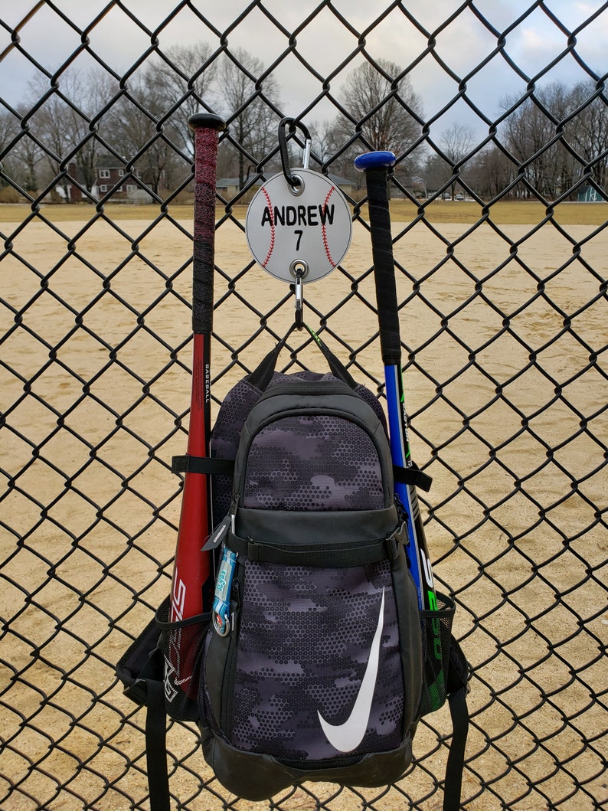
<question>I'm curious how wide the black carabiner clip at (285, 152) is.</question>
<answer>0.035 m</answer>
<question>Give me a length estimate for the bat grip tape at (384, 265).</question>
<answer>0.229 m</answer>
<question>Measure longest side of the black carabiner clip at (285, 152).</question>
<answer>0.080 m</answer>
